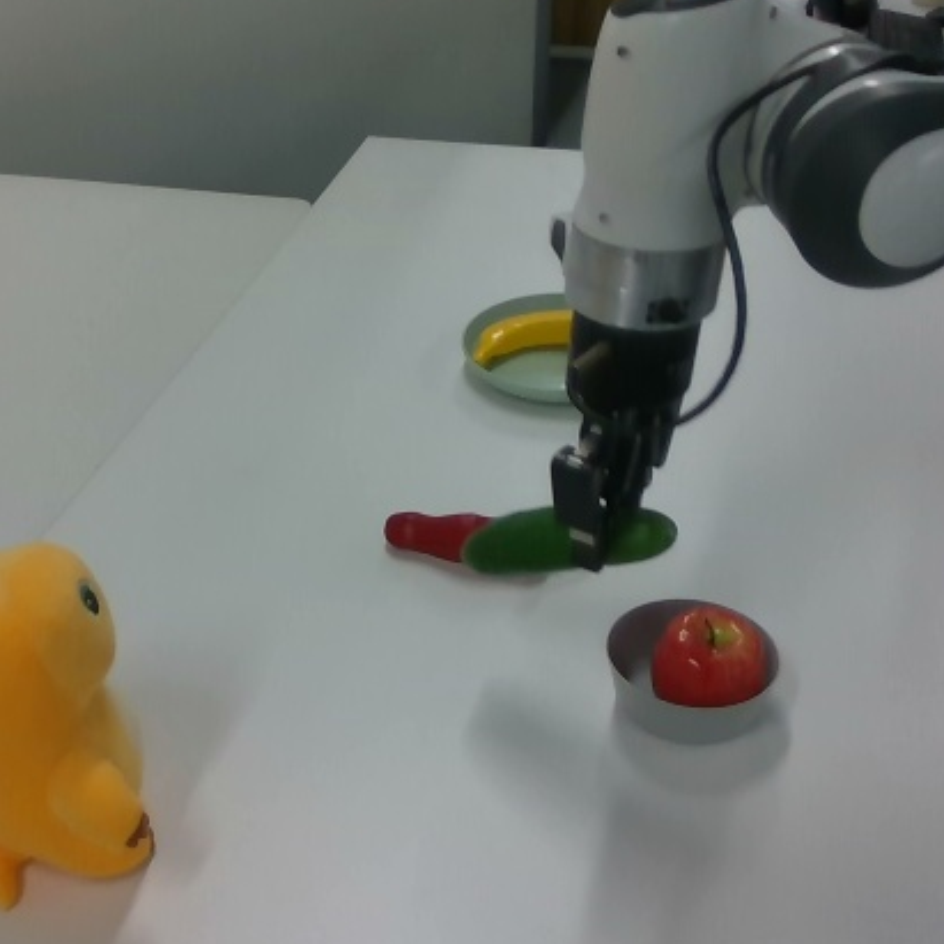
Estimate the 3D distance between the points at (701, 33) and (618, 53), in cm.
4.2
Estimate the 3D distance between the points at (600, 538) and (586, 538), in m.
0.009
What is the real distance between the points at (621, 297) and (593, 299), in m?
0.018
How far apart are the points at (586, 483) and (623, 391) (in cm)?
5.7
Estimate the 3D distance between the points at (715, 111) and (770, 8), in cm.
6.0
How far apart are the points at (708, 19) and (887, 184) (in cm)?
12.3
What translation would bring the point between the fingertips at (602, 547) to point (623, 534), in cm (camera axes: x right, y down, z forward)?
1.6, -0.9, 1.1
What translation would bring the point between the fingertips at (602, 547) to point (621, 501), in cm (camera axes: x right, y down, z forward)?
1.2, -3.0, 0.0
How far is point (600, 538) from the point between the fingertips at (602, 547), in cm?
4.0
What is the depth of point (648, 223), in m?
0.754
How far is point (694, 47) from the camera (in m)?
0.701
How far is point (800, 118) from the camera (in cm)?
70.3
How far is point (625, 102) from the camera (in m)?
0.725
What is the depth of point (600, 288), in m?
0.784
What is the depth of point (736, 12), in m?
0.698
